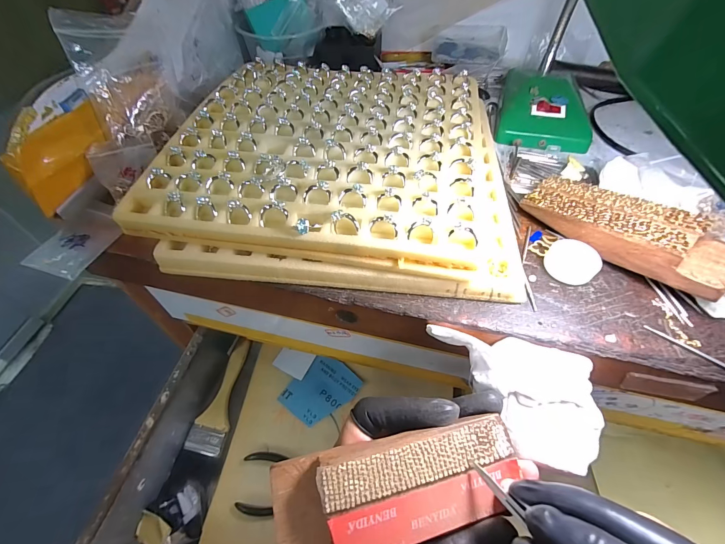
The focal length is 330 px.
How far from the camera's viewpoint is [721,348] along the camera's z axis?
200mm

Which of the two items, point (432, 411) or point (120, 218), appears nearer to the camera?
point (432, 411)

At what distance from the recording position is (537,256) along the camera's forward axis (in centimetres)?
24.6

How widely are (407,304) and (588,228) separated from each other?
0.14 meters

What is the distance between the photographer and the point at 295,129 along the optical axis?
28.0 cm

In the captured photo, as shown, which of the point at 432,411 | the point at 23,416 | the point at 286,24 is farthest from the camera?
the point at 23,416

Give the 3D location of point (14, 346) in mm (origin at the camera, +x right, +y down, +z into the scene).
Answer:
(-1272, 274, 1182)

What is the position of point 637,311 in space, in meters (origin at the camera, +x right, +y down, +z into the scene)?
(0.181, 0.027, 0.218)

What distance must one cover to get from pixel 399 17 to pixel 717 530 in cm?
64.5

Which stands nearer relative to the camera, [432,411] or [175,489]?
[432,411]

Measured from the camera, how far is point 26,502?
3.282ft

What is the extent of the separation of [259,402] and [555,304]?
14.06 inches

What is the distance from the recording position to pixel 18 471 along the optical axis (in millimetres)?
1007

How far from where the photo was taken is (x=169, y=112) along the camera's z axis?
1.022ft

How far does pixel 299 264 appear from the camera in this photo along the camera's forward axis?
225 millimetres

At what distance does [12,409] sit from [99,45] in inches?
55.66

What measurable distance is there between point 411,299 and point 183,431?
1.164ft

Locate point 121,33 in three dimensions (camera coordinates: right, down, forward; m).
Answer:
(-0.207, -0.205, 0.277)

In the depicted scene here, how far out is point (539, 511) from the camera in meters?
0.14

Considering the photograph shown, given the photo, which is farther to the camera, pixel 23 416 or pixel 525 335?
pixel 23 416

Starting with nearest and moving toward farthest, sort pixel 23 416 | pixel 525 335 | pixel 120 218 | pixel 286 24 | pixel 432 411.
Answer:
1. pixel 432 411
2. pixel 525 335
3. pixel 120 218
4. pixel 286 24
5. pixel 23 416

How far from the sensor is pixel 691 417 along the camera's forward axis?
0.26 metres

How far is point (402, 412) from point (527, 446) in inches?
2.93
